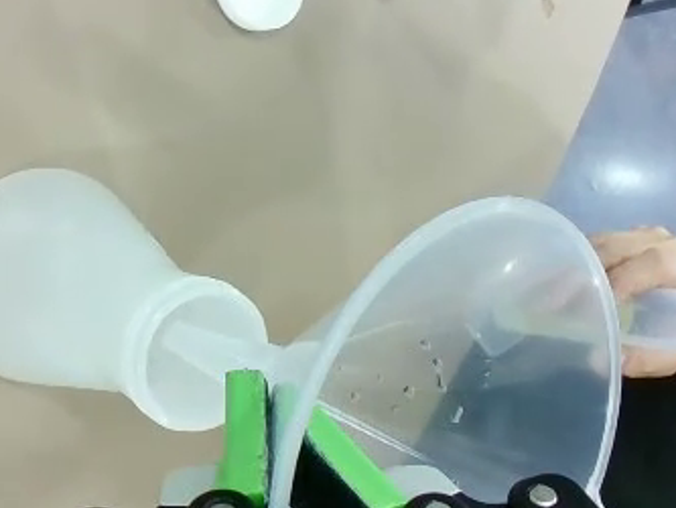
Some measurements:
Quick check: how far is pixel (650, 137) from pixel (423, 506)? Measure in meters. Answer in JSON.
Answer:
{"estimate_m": 2.817}
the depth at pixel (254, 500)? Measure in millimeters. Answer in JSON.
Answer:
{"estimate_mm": 110}
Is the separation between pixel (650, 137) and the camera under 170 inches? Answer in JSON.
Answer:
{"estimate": true}
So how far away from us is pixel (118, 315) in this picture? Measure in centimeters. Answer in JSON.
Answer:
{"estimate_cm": 21.8}
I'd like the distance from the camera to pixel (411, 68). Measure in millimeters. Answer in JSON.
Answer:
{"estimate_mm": 489}
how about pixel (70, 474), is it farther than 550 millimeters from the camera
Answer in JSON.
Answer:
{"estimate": false}
